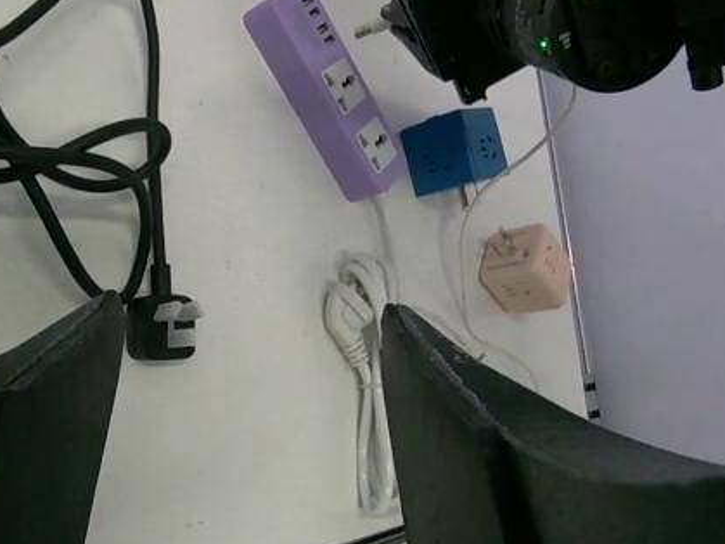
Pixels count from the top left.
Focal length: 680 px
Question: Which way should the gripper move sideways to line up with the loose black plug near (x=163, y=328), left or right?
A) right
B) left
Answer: B)

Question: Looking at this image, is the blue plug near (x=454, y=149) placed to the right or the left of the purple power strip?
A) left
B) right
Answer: B)

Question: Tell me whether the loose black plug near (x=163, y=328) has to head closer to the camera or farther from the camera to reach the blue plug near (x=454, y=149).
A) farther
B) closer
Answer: A)

